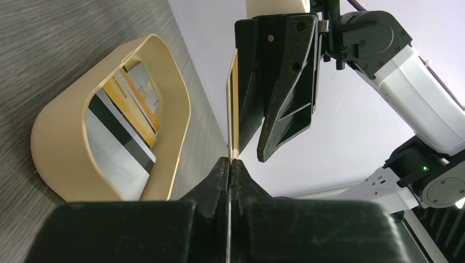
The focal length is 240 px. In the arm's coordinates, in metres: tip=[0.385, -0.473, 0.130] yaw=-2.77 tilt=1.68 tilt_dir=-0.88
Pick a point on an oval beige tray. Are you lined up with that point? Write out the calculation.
Oval beige tray: at (68, 170)
Where the gripper would land if lowered straight down: (88, 200)
Gap right in the image ~ -0.038 m
Gap up in the image ~ -0.020 m (measured parallel to the ground, though from here the point appears above the landing spot)
Image right, in the arm's axes = (cos(yaw), sin(yaw)) = (cos(-2.77), sin(-2.77)) = (-0.932, -0.363)
Image up, in the arm's axes = (-sin(yaw), cos(yaw)) = (0.363, -0.932)
Move = gap right * image right + gap up * image up = -0.038 * (-0.932, -0.363) + (-0.020) * (0.363, -0.932) = (0.028, 0.032) m
Goal = tip + move = (0.385, -0.473) + (0.028, 0.032) = (0.413, -0.441) m
Distance to move = sqrt(0.028**2 + 0.032**2) = 0.043 m
Lined up (within 0.02 m)? 0.043 >= 0.02, so no
